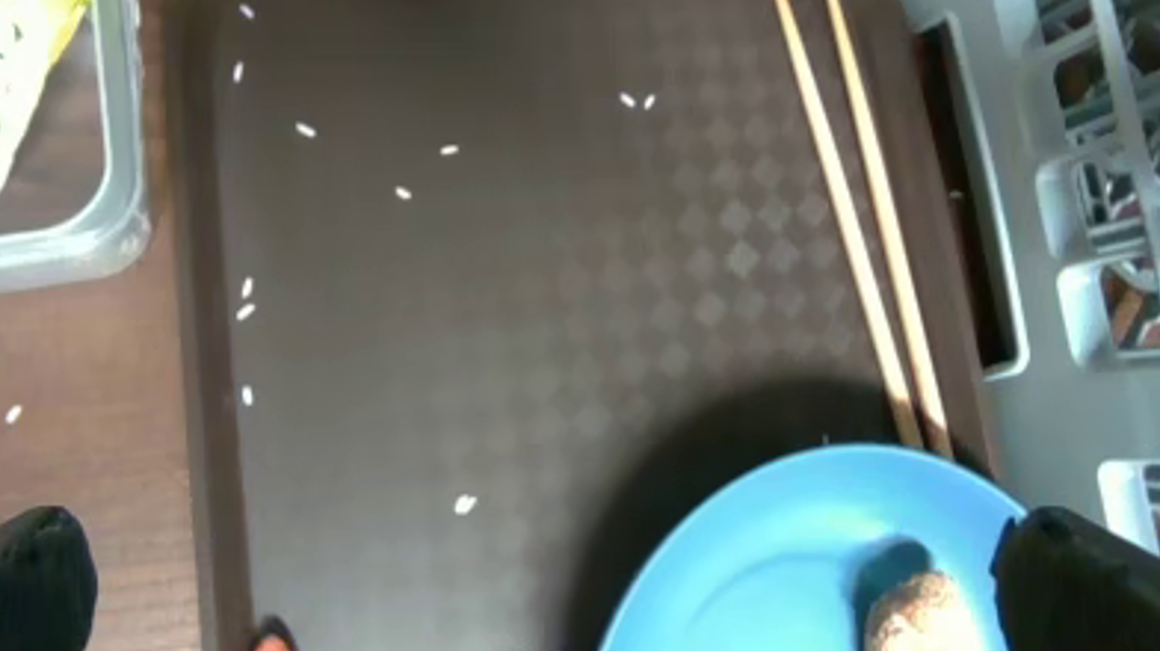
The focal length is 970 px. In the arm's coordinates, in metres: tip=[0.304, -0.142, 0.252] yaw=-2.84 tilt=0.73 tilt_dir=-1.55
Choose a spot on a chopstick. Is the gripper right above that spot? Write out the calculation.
Chopstick: pixel (785, 7)
Spot straight below the gripper: (368, 482)
Offset right in the image ≈ 0.164 m
Offset up in the image ≈ 0.197 m
Image right, in the arm's axes = (cos(yaw), sin(yaw)) = (cos(-2.84), sin(-2.84)) = (-0.955, -0.297)
Image up, in the arm's axes = (-sin(yaw), cos(yaw)) = (0.297, -0.955)
Move = offset right × image right + offset up × image up = 0.164 × (-0.955, -0.297) + 0.197 × (0.297, -0.955) = (-0.098, -0.237) m
Target = tip + move = (0.304, -0.142) + (-0.098, -0.237) = (0.206, -0.379) m
Length of the move = √((-0.098)² + (-0.237)²) = 0.256 m
Lined up (within 0.02 m)? 0.256 ≥ 0.02, so no
